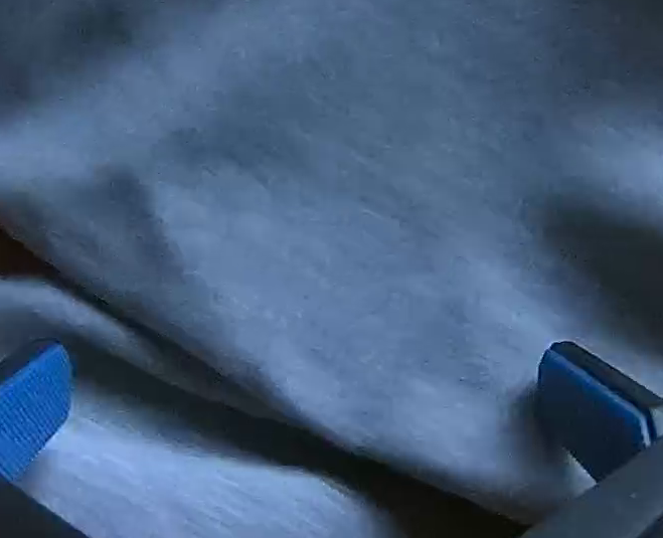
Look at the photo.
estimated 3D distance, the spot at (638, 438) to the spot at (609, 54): 8.7cm
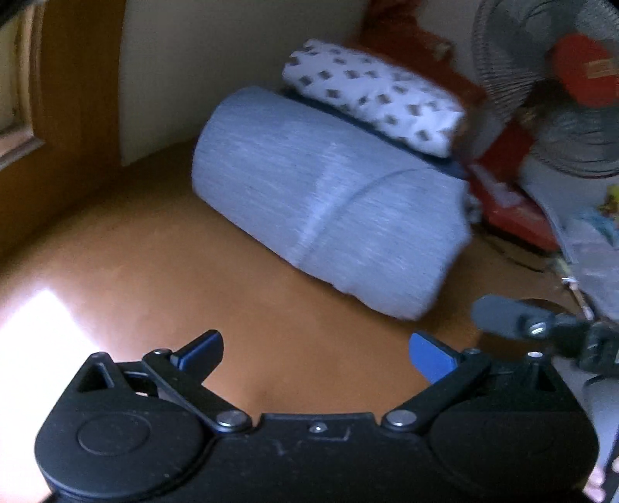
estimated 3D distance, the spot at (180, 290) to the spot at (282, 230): 9.5cm
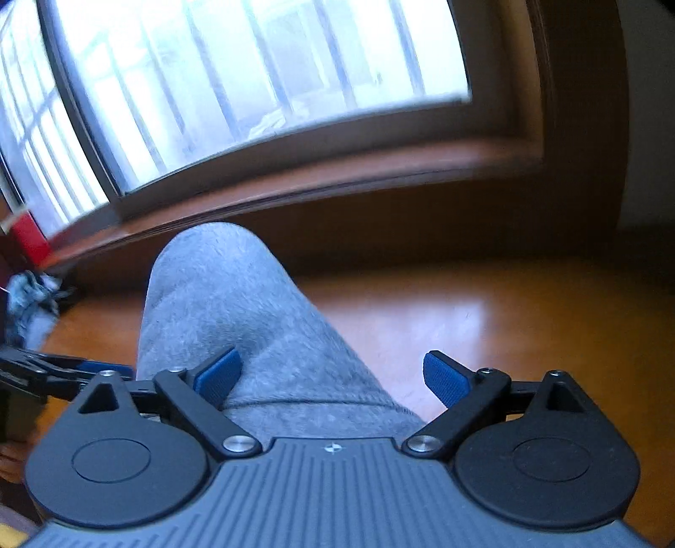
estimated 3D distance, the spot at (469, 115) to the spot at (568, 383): 27.8cm
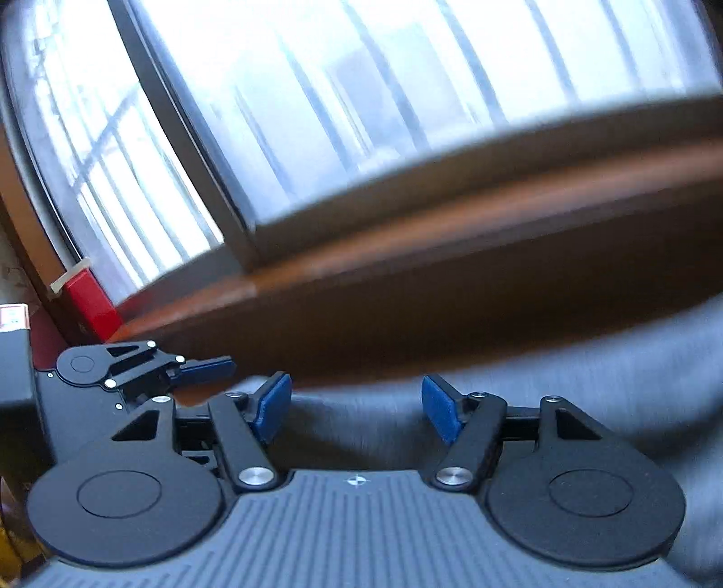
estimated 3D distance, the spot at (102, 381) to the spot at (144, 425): 14.2cm
